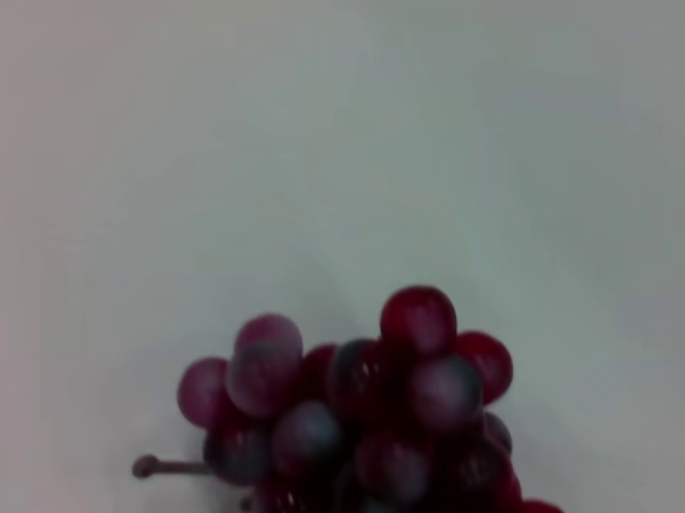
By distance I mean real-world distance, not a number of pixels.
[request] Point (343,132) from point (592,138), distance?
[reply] 9.9 cm
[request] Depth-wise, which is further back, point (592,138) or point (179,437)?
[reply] Point (592,138)
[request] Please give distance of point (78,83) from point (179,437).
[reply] 16.3 cm
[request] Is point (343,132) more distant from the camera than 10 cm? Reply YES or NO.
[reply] YES
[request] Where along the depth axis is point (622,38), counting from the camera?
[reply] 35.8 cm
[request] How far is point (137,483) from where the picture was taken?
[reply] 22.5 cm
